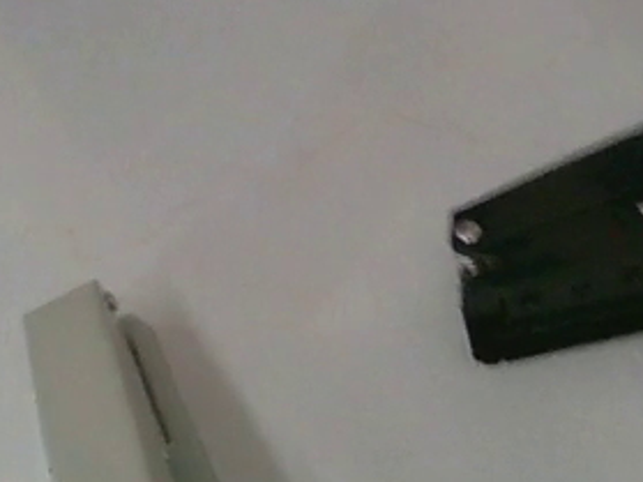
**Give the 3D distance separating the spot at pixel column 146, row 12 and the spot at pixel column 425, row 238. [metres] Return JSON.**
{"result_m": 0.163}

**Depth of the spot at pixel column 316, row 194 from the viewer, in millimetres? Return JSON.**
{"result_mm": 286}

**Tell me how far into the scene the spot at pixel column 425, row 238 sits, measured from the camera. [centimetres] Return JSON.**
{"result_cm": 26.7}

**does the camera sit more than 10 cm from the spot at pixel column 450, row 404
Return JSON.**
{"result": true}

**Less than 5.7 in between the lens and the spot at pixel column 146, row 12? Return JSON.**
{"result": false}

